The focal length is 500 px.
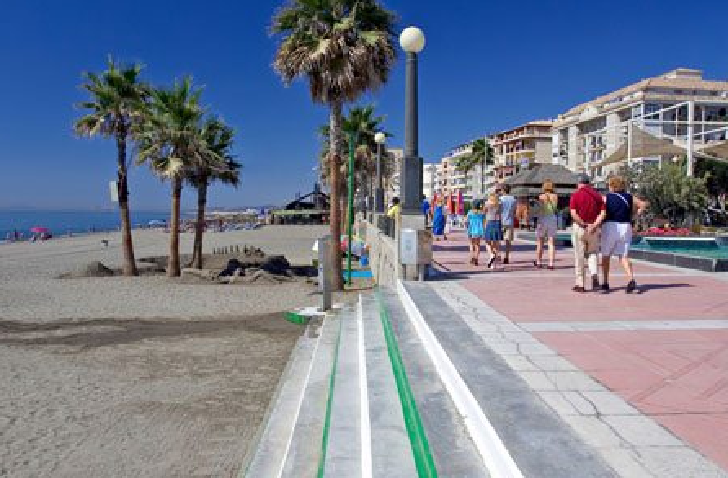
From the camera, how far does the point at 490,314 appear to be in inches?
238

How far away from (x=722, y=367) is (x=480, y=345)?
1917mm

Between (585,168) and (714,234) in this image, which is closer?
(714,234)

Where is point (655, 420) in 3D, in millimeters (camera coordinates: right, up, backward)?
(1773, -1098, -3044)

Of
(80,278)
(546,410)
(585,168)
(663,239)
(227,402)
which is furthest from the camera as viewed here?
(585,168)

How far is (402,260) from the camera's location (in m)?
8.65

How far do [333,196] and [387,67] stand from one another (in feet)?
12.4

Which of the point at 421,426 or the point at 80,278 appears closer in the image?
the point at 421,426

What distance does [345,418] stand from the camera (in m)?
3.99

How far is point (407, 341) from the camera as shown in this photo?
5.41 metres

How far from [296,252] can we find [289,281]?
13398mm

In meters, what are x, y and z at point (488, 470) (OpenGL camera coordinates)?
(0.68, -1.26, -2.77)

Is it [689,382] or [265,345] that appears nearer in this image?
[689,382]

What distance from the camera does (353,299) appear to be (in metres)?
12.6

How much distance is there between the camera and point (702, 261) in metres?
9.91

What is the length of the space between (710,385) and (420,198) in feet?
18.4

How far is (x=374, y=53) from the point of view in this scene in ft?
42.0

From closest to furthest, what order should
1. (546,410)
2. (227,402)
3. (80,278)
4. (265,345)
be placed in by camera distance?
(546,410)
(227,402)
(265,345)
(80,278)

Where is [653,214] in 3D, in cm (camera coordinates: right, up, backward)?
(1423, 123, -2421)

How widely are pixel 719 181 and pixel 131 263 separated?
38.3 m

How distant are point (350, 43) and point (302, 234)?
3817 cm

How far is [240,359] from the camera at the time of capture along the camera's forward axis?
841 cm

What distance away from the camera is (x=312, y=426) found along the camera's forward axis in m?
4.39
